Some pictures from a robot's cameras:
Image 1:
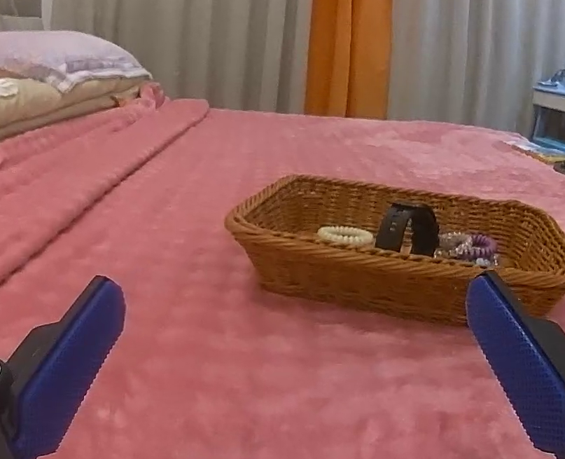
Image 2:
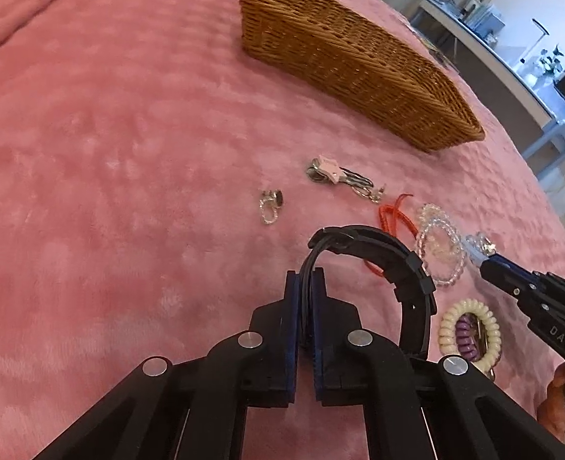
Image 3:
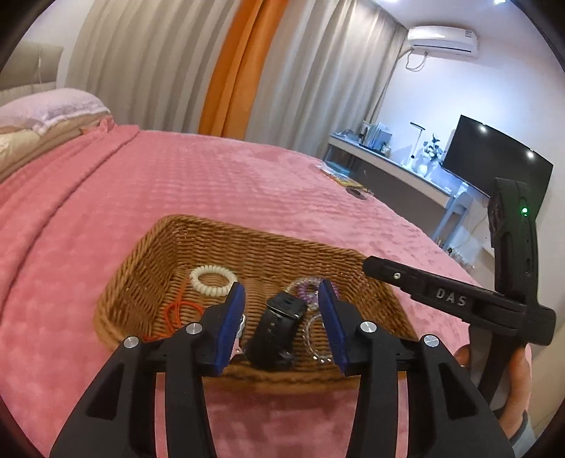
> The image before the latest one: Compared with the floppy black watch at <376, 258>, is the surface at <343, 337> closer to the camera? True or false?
True.
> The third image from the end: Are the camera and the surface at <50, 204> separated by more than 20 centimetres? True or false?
True.
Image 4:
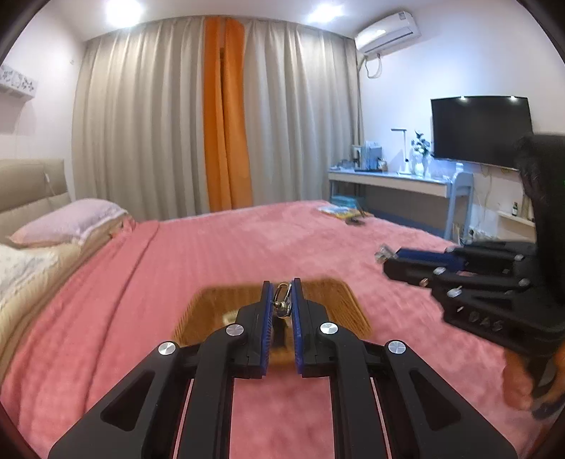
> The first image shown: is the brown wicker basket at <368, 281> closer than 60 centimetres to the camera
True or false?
True.
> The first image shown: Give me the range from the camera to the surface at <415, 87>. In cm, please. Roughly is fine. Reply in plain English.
It's 204 centimetres away.
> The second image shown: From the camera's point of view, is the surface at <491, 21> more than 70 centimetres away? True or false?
True.
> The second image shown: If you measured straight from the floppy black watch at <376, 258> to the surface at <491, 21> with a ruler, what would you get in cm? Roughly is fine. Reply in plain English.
approx 253 centimetres
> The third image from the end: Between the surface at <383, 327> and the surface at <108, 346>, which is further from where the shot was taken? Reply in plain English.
The surface at <383, 327>, it's more distant.
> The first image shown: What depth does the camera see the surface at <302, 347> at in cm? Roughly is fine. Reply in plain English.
I'd estimate 29 centimetres.
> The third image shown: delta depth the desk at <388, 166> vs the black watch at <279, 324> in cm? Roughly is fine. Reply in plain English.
Something like 130 centimetres.
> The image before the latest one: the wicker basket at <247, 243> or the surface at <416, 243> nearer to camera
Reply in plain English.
It's the wicker basket at <247, 243>.
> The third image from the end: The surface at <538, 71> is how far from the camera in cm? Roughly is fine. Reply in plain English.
Roughly 127 centimetres from the viewpoint.
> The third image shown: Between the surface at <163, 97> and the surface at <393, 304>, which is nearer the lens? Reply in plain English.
It looks like the surface at <393, 304> is nearer.
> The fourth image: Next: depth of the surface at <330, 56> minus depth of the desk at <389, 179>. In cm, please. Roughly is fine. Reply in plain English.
The surface at <330, 56> is 48 centimetres farther back.
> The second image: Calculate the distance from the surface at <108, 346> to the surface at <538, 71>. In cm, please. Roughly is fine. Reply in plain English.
Close to 236 centimetres.
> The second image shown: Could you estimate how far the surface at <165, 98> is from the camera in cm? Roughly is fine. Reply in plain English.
About 17 centimetres.
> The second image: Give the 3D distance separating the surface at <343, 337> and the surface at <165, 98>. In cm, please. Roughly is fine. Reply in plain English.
Approximately 17 centimetres.
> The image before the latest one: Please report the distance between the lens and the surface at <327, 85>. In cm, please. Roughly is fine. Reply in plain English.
Around 174 centimetres.
